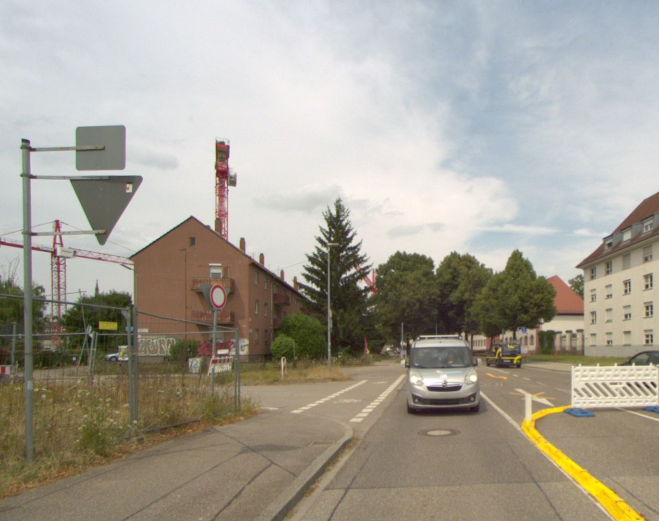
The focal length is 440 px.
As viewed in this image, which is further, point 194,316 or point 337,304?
point 337,304

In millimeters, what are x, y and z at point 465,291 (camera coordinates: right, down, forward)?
(19476, 3882, 61178)

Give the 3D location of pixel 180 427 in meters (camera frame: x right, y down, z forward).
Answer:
(-2.44, 2.84, 7.94)

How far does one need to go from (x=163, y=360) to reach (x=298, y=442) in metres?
37.3

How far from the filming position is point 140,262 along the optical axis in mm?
43635

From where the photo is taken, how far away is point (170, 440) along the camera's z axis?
7.48 meters

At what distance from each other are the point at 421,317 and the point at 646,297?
1206 inches

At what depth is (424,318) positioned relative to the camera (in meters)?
61.1

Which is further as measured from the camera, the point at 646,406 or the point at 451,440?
the point at 646,406

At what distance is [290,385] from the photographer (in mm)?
20999

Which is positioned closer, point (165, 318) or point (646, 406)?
point (646, 406)

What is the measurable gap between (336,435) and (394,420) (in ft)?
6.57

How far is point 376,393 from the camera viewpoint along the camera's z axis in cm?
1592

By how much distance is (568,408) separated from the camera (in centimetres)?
989

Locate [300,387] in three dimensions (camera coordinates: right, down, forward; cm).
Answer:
(-127, 574, 2042)

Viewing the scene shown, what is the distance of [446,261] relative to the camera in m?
73.3

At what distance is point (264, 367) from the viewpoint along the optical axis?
3086cm

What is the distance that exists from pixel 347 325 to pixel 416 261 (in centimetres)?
3215

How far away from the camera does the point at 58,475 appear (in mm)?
5590

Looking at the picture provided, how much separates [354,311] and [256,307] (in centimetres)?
1136

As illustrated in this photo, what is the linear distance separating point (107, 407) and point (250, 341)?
34.7 meters

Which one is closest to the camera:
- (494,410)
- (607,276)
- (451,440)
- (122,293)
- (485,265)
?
(451,440)

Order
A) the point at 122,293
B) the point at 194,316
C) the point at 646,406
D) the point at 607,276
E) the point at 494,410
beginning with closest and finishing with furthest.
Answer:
the point at 646,406 → the point at 494,410 → the point at 194,316 → the point at 607,276 → the point at 122,293
